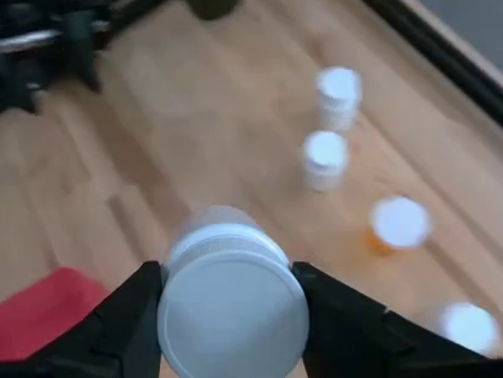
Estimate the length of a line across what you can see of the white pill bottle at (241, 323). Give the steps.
Actual size ≈ 3.9 cm
Edge pixels: (171, 253), (289, 371)
Size in the image = √((289 - 171)² + (371 - 253)²) = 167 px
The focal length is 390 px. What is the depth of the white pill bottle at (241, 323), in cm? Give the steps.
Depth = focal length · actual size / size in the image = 390 · 3.9 / 167 = 9.1 cm
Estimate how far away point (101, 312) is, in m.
0.07
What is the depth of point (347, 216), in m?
0.42
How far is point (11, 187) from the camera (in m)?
0.54
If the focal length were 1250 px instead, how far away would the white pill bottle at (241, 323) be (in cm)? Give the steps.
Depth = focal length · actual size / size in the image = 1250 · 3.9 / 167 = 29.2 cm
